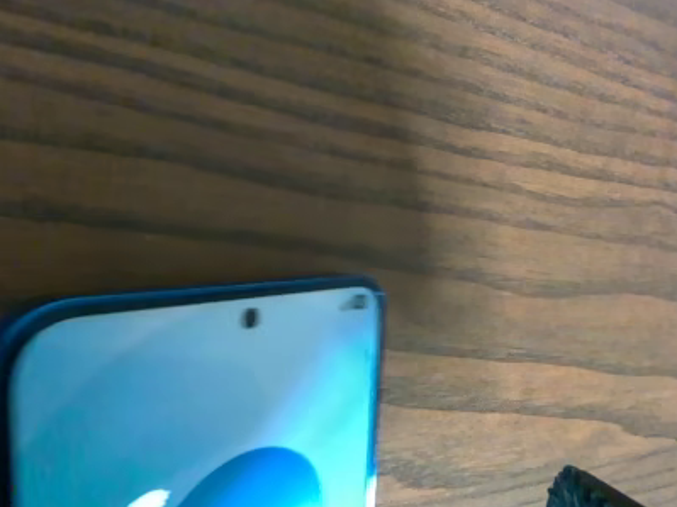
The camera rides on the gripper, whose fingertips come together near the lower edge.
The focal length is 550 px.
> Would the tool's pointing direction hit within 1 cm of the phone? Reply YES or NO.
NO
